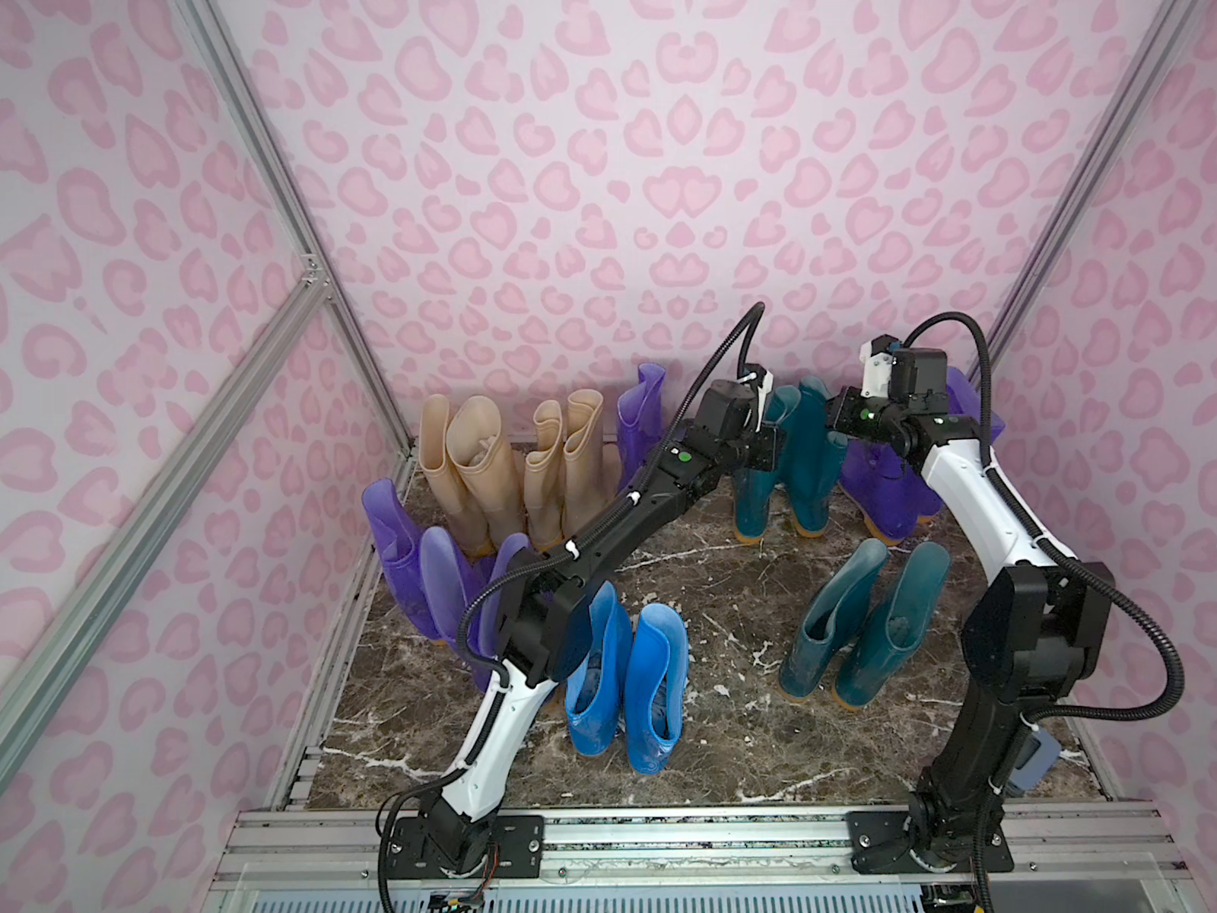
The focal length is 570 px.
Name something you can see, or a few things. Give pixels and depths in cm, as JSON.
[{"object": "blue rain boot lying", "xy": [656, 655], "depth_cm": 65.6}, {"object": "beige rain boot held", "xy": [545, 466], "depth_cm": 84.7}, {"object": "aluminium corner frame post", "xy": [316, 284], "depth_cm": 91.9}, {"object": "purple rain boot lying", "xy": [640, 408], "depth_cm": 89.9}, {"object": "right aluminium corner post", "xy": [1142, 71], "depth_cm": 73.9}]
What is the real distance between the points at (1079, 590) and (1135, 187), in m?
0.646
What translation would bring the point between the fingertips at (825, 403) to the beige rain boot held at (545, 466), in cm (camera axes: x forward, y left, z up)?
-6.7, 43.7, -10.3
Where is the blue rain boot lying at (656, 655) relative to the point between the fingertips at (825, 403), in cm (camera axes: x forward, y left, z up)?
-25.7, 27.7, -32.8
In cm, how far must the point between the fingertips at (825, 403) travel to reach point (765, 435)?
18.2
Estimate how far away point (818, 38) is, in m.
0.749
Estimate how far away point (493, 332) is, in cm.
107.4
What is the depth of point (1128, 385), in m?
0.817
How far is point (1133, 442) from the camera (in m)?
0.809
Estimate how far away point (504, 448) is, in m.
0.882
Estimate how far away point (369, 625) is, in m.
0.963
